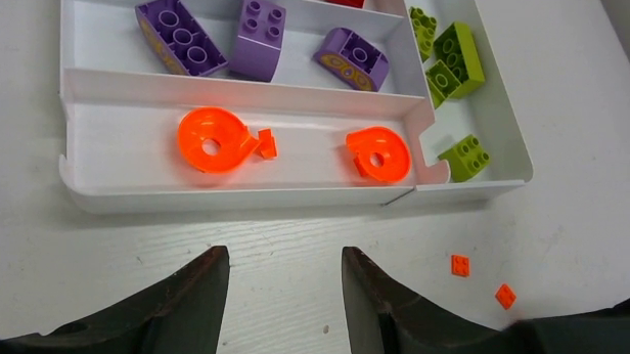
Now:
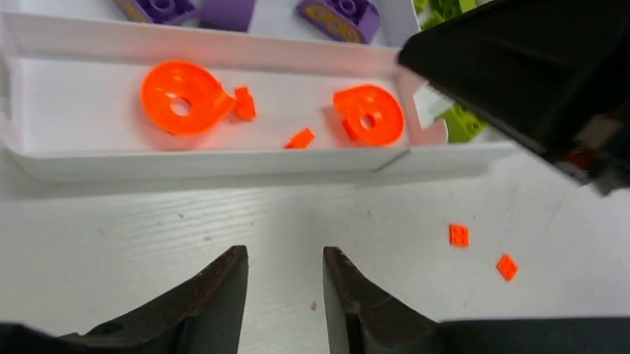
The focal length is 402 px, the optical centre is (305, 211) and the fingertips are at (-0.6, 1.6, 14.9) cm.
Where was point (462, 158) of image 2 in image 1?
[464, 193]
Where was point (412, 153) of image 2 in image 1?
[417, 190]
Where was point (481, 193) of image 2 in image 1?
[481, 227]
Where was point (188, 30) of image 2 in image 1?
[220, 80]
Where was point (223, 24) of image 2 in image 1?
[251, 74]
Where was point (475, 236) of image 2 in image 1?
[475, 267]
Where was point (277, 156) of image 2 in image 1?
[295, 191]
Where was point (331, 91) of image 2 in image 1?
[345, 133]
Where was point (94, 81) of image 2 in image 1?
[136, 124]
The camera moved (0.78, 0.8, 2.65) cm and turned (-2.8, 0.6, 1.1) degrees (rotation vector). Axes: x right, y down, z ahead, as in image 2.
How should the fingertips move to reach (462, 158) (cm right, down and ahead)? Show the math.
Match in image 1: (464, 193)
Lens distortion: small, but the shift is too small to rely on once the turn is undone
Depth by eye ≈ 30.2 cm
Right of the camera = (x - centre x) · depth / focal length = (462 - 305) · 30.2 / 402 = 11.8 cm
Down from the camera = (y - centre y) · depth / focal length = (158 - 211) · 30.2 / 402 = -4.0 cm
Offset = (right, down, depth) - fingertips = (11.8, -4.0, 30.2) - (-0.6, 1.6, 14.9) = (12.4, -5.6, 15.3) cm
If I closed now, would that point be between the fingertips? no
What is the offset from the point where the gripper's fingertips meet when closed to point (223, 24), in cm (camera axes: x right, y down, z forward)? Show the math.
Match in image 1: (251, 74)
Lens distortion: small
With the camera's turn undone = (251, 74) rotated by (2.8, -0.6, -1.1) degrees = (243, 53)
Disparity in y = 53 - 24 = 29 px
Pixels from centre = 53 - 211 = -158 px
Depth = (focal length · move down - pixels from centre · move ahead) / disparity = (402 · 0.8 - (-158) · 2.65) / 29 = (321.6 - (-418.7)) / 29 = 740.3 / 29 = 25.5 cm
Right of the camera = (x - centre x) · depth / focal length = (223 - 305) · 25.5 / 402 = -5.2 cm
Down from the camera = (y - centre y) · depth / focal length = (24 - 211) · 25.5 / 402 = -11.9 cm
Offset = (right, down, depth) - fingertips = (-5.2, -11.9, 25.5) - (-0.6, 1.6, 14.9) = (-4.6, -13.5, 10.6) cm
If I closed now, would that point be between the fingertips? no
